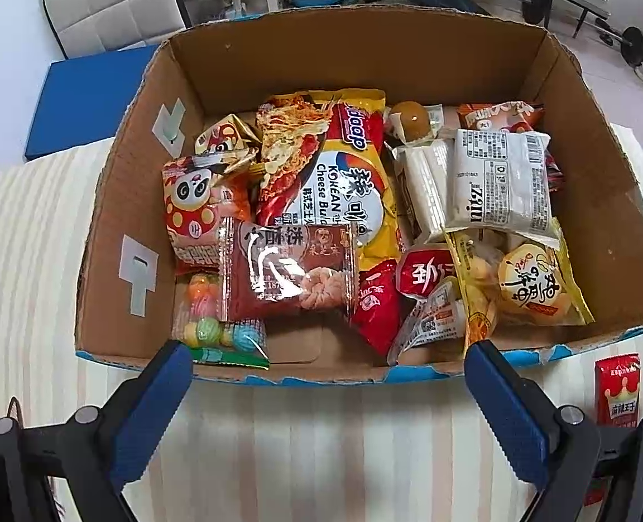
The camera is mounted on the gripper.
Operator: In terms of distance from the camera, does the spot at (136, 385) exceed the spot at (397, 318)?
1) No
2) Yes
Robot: 1
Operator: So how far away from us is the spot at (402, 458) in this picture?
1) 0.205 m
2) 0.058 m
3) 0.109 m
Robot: 1
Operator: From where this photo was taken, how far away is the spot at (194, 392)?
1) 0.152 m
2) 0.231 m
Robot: 2
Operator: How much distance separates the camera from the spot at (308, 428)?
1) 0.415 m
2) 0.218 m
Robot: 2
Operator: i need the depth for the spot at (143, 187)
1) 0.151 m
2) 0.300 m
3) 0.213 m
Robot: 3
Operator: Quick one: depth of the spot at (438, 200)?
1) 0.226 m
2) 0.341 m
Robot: 1
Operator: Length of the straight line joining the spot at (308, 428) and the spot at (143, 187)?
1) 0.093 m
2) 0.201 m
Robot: 2
